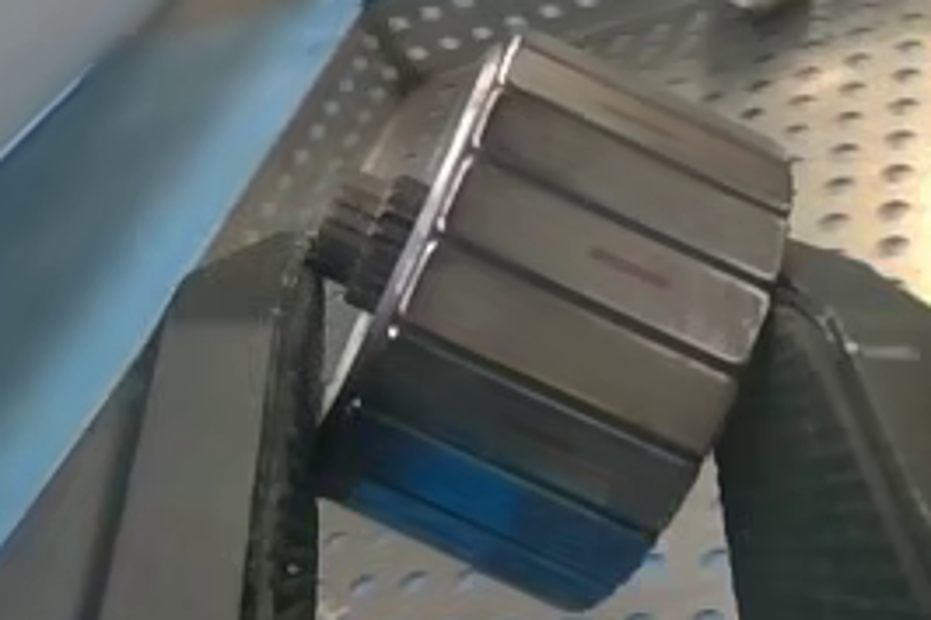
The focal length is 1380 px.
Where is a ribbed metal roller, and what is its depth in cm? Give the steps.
Location: (565, 285)
Edge pixels: (426, 541), (632, 88)
Size in pixels = sqrt((632 - 426)^2 + (541 - 88)^2) = 498 px
Real size ≈ 3.2 cm
Depth = focal length * real size / size in pixels = 1380 * 3.2 / 498 = 8.9 cm
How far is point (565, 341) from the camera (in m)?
0.08
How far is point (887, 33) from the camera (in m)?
0.38
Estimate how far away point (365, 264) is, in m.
0.09
